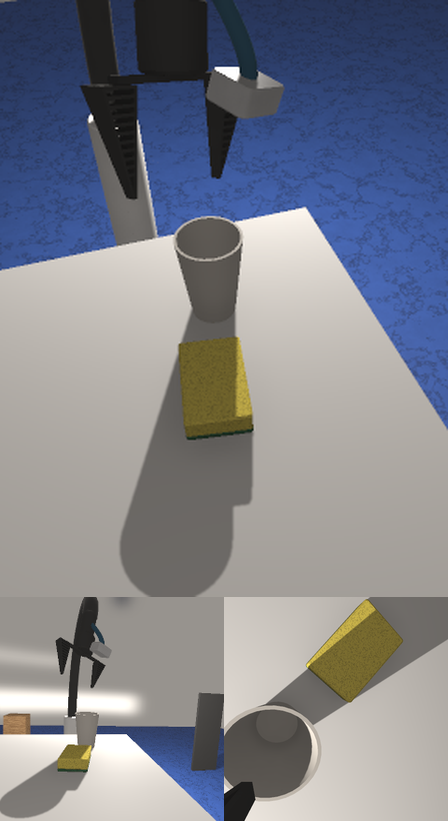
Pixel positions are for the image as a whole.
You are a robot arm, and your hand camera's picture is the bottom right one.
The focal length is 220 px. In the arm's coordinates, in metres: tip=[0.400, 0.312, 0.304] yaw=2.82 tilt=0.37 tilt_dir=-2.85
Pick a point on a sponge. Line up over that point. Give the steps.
Sponge: at (355, 652)
Where the gripper would land: (317, 709)
Gap right in the image ≈ 0.041 m
Gap up in the image ≈ 0.072 m
Image right, in the arm's axes = (cos(yaw), sin(yaw)) = (cos(2.82), sin(2.82)) = (-0.949, 0.316)
Image up, in the arm's axes = (-sin(yaw), cos(yaw)) = (-0.316, -0.949)
Move = gap right × image right + gap up × image up = 0.041 × (-0.949, 0.316) + 0.072 × (-0.316, -0.949) = (-0.062, -0.055) m
Goal = tip + move = (0.400, 0.312) + (-0.062, -0.055) = (0.338, 0.257) m
Length of the move = √((-0.062)² + (-0.055)²) = 0.083 m
Already lined up (within 0.02 m)? 0.083 ≥ 0.02, so no
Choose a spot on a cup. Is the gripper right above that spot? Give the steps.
Cup: at (268, 751)
Where the gripper would land: (317, 709)
Gap right in the image ≈ -0.057 m
Gap up in the image ≈ -0.041 m
Image right, in the arm's axes = (cos(yaw), sin(yaw)) = (cos(2.82), sin(2.82)) = (-0.949, 0.316)
Image up, in the arm's axes = (-sin(yaw), cos(yaw)) = (-0.316, -0.949)
Move = gap right × image right + gap up × image up = -0.057 × (-0.949, 0.316) + (-0.041) × (-0.316, -0.949) = (0.067, 0.021) m
Goal = tip + move = (0.400, 0.312) + (0.067, 0.021) = (0.467, 0.333) m
Length of the move = √(0.067² + 0.021²) = 0.070 m
Lined up (within 0.02 m)? 0.070 ≥ 0.02, so no
